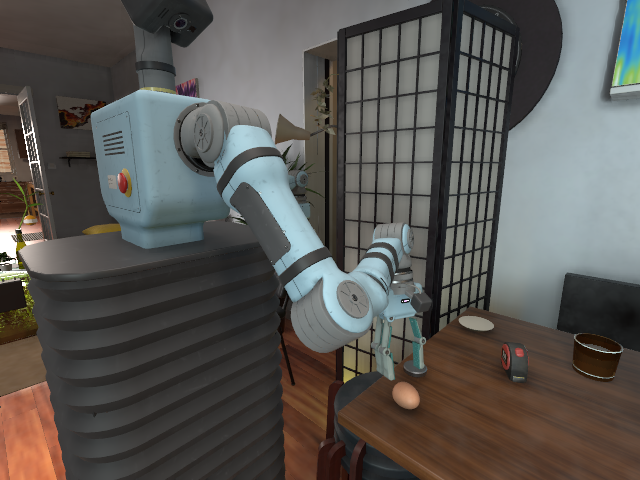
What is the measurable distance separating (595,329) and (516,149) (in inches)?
29.78

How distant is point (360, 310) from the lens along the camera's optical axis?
393 millimetres

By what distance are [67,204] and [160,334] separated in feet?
16.90

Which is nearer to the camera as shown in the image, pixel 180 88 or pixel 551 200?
pixel 551 200

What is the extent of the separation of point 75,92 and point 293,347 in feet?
15.21

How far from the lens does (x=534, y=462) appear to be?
496mm

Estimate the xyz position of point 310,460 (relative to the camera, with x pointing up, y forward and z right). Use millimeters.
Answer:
(-909, 1357, -39)

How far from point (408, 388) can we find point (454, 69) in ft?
3.10

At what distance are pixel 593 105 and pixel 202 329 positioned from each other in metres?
1.48

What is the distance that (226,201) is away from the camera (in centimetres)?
45.7

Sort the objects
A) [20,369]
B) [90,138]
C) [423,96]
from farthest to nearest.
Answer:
1. [90,138]
2. [20,369]
3. [423,96]

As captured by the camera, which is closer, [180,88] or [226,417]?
[226,417]

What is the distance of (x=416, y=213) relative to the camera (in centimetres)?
117.8

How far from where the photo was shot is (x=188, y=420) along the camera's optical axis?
57.1cm

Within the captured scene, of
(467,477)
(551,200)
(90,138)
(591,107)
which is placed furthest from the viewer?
(90,138)

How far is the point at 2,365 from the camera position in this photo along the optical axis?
6.645 feet

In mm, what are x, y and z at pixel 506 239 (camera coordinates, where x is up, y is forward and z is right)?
(2, 1451, 822)

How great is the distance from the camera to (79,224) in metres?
4.63

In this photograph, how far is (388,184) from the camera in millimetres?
1222

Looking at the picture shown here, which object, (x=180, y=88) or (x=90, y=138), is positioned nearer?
(x=180, y=88)

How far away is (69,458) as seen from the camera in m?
0.54

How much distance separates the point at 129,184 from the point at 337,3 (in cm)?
187.5

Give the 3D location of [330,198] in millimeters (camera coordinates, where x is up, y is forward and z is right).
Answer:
(313, 2480, 79)
